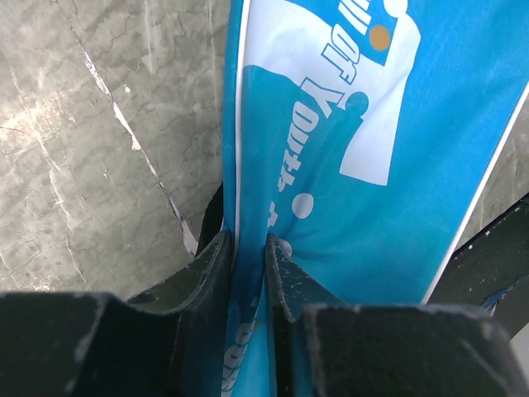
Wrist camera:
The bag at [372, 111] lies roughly 4 in from the fingertips.
